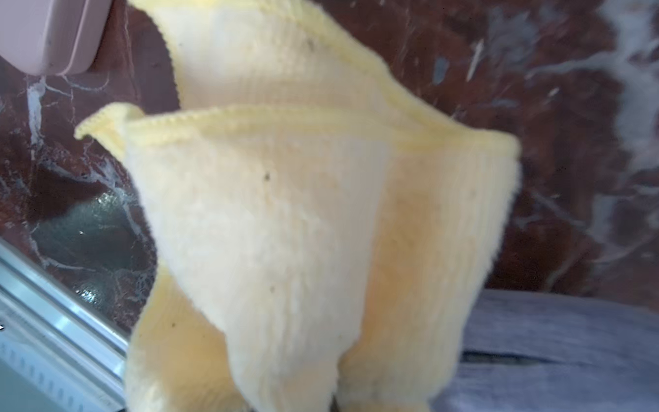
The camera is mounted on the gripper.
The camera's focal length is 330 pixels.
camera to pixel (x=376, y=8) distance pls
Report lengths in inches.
It's about 5 inches away.
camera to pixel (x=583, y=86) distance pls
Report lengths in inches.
It's about 5 inches away.
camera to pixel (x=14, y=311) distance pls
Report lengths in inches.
It's about 10 inches away.
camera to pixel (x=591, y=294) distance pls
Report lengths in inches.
It's about 6 inches away.
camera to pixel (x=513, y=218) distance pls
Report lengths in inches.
It's about 6 inches away.
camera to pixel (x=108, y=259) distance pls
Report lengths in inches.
It's about 8 inches away.
